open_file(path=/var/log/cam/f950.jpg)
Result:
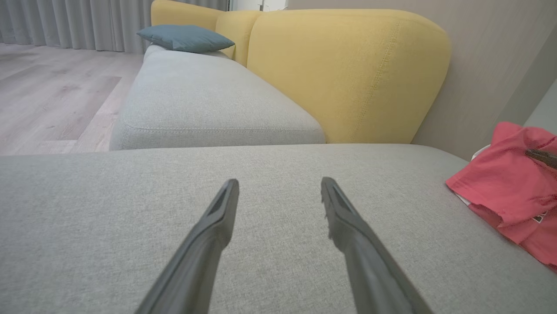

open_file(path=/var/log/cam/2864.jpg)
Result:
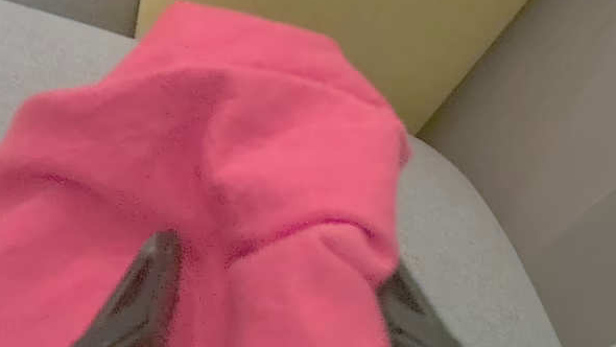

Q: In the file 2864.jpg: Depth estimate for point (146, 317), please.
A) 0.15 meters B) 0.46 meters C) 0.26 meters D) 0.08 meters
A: D
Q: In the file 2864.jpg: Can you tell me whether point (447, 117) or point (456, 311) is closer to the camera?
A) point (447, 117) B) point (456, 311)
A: B
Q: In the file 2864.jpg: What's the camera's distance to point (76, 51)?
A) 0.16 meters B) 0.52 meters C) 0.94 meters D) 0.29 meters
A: D
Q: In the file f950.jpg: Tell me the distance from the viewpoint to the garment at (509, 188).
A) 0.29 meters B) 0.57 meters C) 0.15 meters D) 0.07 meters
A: A
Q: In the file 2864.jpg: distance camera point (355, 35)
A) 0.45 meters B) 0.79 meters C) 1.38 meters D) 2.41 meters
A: A
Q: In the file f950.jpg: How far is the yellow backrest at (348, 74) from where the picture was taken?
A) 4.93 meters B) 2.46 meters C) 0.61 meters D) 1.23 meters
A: C
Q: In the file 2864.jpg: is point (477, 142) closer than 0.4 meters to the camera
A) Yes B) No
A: B
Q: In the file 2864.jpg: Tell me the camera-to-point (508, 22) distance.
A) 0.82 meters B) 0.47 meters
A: B
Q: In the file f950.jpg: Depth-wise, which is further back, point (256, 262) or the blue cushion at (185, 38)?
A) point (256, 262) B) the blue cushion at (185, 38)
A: B
